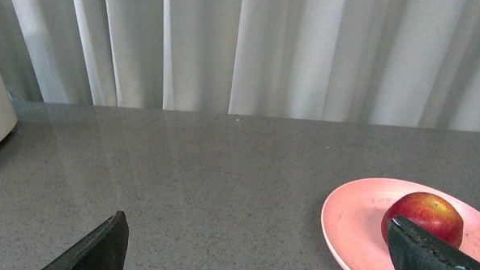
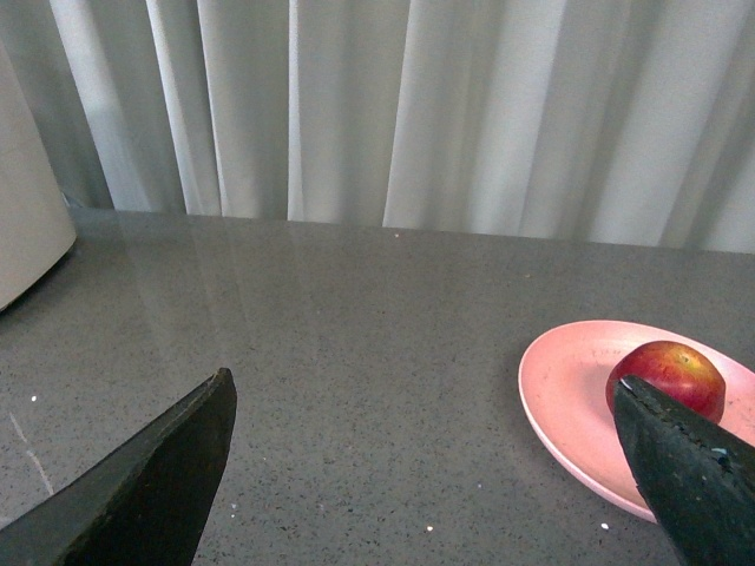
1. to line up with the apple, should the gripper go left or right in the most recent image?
right
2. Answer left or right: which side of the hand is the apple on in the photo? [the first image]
right
